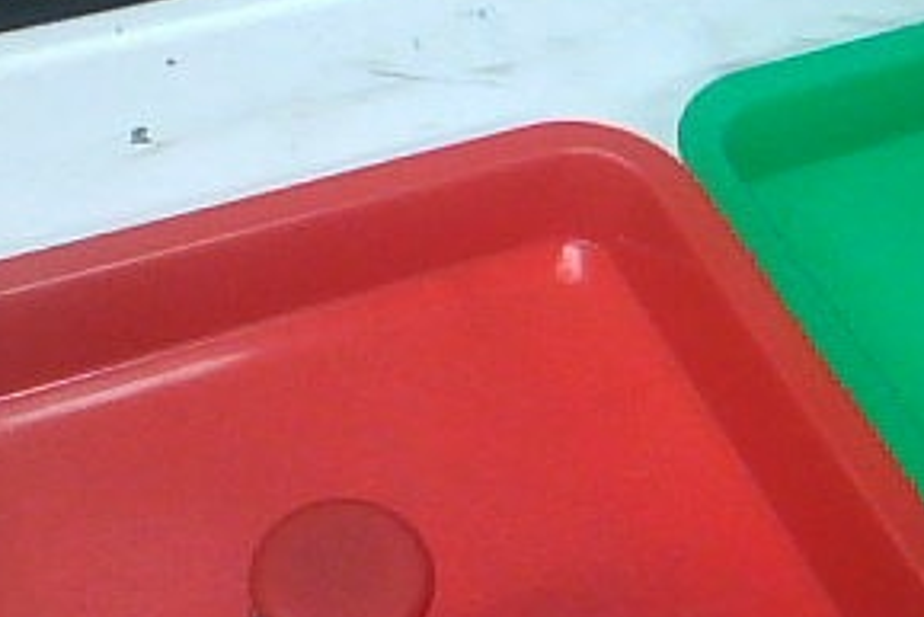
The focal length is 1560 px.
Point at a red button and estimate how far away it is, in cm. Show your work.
Pixel: (343, 573)
Edge pixels: (250, 583), (433, 583)
Span in pixels = 433 - 250 = 183 px
Real span ≈ 3.7 cm
Distance = focal length × real span / span in pixels = 1560 × 3.7 / 183 = 31.5 cm
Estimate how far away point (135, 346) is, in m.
0.443
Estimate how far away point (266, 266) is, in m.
0.448
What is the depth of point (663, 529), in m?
0.427
